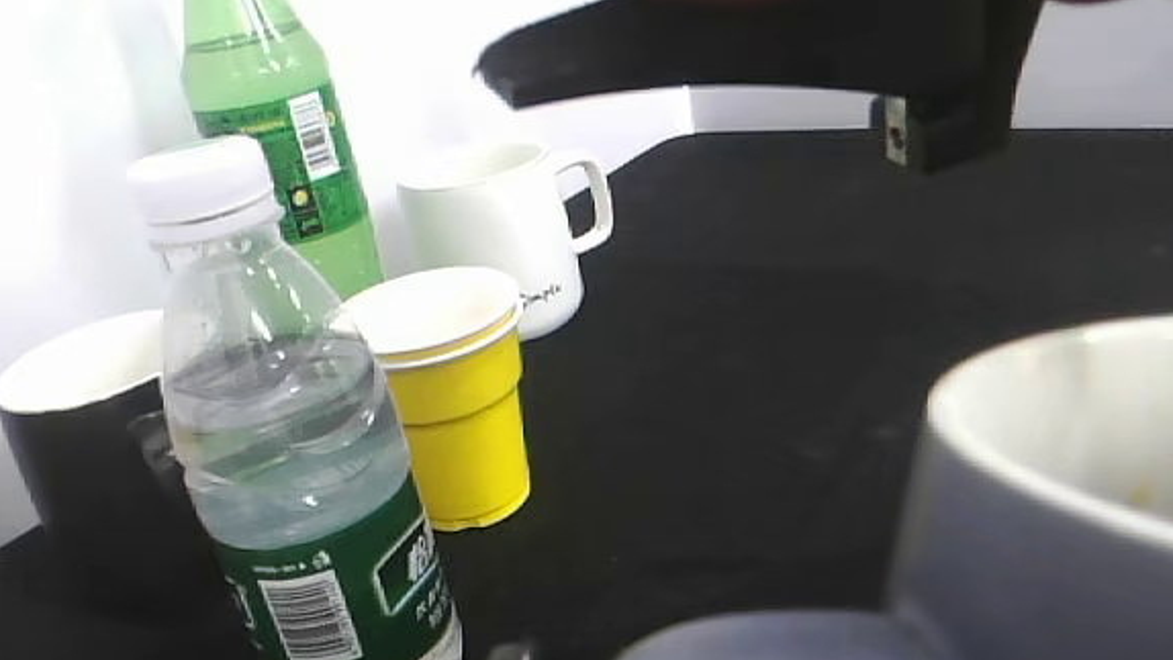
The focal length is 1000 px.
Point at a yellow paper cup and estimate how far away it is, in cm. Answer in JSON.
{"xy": [450, 395], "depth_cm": 35.8}
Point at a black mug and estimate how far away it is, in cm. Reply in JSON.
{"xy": [82, 446], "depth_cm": 34.3}
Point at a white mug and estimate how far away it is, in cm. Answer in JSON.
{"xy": [501, 229], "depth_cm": 52.2}
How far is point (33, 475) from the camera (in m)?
0.356
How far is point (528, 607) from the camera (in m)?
0.339
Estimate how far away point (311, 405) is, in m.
0.253
